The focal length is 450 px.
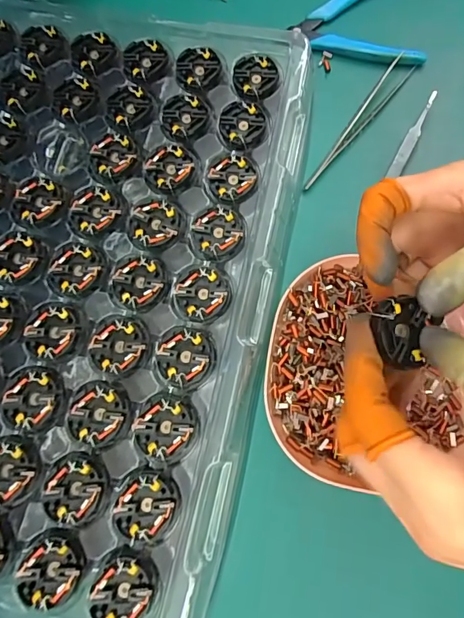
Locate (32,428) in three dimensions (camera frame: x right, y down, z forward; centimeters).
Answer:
(-10.5, 6.0, 28.0)

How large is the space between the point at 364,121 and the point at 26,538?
33.2cm

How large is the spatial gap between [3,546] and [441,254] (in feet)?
0.91

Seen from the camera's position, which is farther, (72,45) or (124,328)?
(72,45)

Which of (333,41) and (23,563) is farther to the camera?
(333,41)

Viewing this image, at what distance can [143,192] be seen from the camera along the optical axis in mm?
291

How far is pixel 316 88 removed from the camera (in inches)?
12.89

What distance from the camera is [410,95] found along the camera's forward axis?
12.25 inches

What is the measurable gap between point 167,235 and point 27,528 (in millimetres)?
173

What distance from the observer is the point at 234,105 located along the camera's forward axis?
28.5 cm

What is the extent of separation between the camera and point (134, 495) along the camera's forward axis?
0.27m

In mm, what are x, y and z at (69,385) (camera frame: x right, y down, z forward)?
(-89, 38, 284)

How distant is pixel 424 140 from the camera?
11.84 inches

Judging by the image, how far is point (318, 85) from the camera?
0.33 m

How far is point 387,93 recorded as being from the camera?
31.1 centimetres

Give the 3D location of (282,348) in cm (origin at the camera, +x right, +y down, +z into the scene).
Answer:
(3.4, 2.1, 28.6)

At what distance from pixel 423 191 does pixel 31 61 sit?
0.29 m

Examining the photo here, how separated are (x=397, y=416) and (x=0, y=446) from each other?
22.1cm

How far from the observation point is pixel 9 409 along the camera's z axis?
28.8 centimetres

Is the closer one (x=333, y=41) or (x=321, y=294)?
(x=321, y=294)

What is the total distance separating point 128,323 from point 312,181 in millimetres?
158
